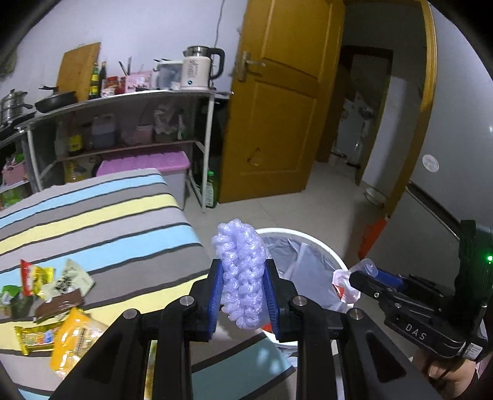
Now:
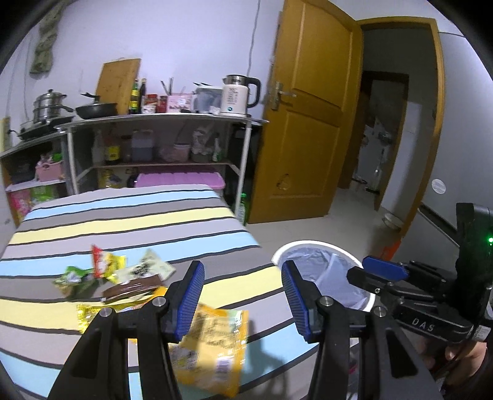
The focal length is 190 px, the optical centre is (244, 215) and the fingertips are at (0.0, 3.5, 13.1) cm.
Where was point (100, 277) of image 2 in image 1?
[31, 294]
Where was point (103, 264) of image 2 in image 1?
[30, 280]
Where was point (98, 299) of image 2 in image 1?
[31, 319]
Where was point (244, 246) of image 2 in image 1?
[178, 245]
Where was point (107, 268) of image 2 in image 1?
[34, 284]
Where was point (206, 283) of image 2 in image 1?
[126, 299]
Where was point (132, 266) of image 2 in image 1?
[55, 279]
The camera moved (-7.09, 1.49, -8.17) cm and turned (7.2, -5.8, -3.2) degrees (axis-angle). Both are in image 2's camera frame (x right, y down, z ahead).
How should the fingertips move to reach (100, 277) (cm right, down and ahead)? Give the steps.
Same point in image 1: (31, 294)
Lens distortion: too large to triangulate
Depth ≈ 19.8 cm
Right of the camera ≈ -20.0 cm
Down from the camera ≈ 8.7 cm
From the fingertips = (right, down, depth) − fingertips = (-20.0, 8.7, 19.8) − (0.0, 3.5, 13.1) = (-20.0, 5.2, 6.7) cm
Would the fingertips close on that exact spot? no
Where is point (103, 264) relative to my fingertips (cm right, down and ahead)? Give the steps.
Same point in image 1: (30, 280)
Lens distortion: too large to triangulate
Depth ≈ 20.7 cm
Right of the camera ≈ -19.9 cm
Down from the camera ≈ 6.9 cm
From the fingertips = (right, down, depth) − fingertips = (-19.9, 6.9, 20.7) − (0.0, 3.5, 13.1) = (-19.9, 3.4, 7.6) cm
Would the fingertips close on that exact spot? no
